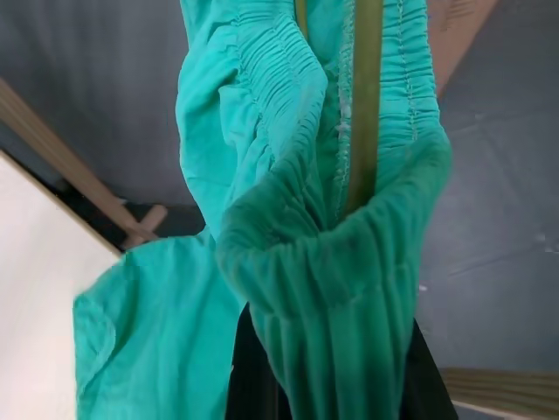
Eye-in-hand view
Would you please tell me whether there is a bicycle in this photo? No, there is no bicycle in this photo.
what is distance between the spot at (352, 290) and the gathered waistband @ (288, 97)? Looks like 7.2 centimetres.
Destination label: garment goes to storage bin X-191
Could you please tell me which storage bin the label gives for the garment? Storage bin X-191
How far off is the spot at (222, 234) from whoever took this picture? 6.6 centimetres from the camera.
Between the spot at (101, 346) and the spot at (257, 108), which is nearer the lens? I'd say the spot at (257, 108).
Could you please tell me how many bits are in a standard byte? Eight bits
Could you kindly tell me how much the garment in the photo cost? I'm afraid the photo can't show how much the garment cost.
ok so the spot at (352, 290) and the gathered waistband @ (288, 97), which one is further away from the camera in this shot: The gathered waistband @ (288, 97) is the farther one.
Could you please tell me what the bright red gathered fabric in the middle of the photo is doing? The gathered fabric in the middle is actually teal green rather than red, and it is bunched up and hanging.
